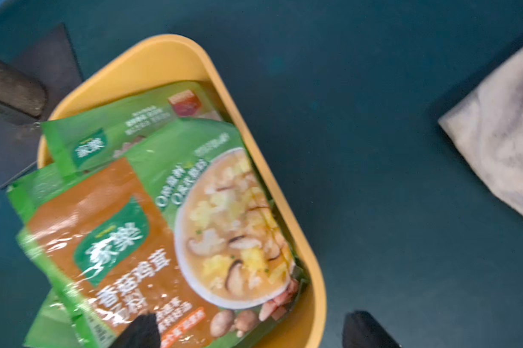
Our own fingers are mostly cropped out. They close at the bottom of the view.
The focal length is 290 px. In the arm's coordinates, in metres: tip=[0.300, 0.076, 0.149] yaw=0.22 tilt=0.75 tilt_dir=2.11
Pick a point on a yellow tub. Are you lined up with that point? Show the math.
Yellow tub: at (166, 59)
Going straight down, the gripper lands at: (291, 287)
Offset right in the picture ≈ -0.097 m
Offset up in the picture ≈ 0.167 m
Picture right, in the arm's axes = (cos(yaw), sin(yaw)) = (cos(0.22), sin(0.22)) = (0.976, 0.218)
Picture up, in the arm's axes = (-sin(yaw), cos(yaw)) = (-0.218, 0.976)
Move = offset right × picture right + offset up × picture up = -0.097 × (0.976, 0.218) + 0.167 × (-0.218, 0.976) = (-0.131, 0.142) m
Target = tip + move = (0.300, 0.076) + (-0.131, 0.142) = (0.169, 0.218) m
Distance to move = √((-0.131)² + 0.142²) = 0.193 m
Lined up (within 0.02 m)? 0.193 ≥ 0.02, so no
